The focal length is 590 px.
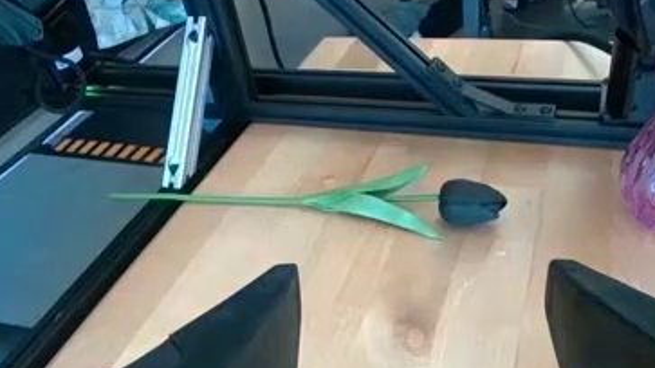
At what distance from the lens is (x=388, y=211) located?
1.420ft

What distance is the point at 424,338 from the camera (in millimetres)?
347

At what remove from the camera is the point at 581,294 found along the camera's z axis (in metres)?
0.087

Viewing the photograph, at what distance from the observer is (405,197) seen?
0.449 m

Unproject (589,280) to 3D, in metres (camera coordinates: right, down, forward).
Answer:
(0.042, 0.015, 0.090)

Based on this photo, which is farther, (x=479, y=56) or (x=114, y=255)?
(x=479, y=56)

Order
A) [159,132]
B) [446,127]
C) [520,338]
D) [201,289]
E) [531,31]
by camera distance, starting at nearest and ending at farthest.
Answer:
1. [520,338]
2. [201,289]
3. [446,127]
4. [159,132]
5. [531,31]

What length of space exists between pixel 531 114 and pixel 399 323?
22.0 cm

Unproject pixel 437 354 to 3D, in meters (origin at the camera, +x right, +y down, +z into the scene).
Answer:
(0.064, 0.099, 0.336)

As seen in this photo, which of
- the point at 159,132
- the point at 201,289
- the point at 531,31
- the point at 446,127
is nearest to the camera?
the point at 201,289

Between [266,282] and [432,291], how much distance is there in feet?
0.967

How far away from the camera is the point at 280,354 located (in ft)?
0.296

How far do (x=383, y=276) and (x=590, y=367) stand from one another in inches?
12.16

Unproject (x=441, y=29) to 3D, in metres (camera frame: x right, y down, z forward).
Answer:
(0.437, -0.590, 2.220)

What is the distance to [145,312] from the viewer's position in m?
0.408

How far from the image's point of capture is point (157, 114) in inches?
25.07

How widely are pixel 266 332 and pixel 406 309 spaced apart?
0.296 m

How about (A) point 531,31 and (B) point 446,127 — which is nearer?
(B) point 446,127

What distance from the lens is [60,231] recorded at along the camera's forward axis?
503 mm

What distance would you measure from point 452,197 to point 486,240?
38 millimetres

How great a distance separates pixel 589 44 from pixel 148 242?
0.475m

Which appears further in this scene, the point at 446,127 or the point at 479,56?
the point at 479,56

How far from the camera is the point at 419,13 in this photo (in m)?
2.352
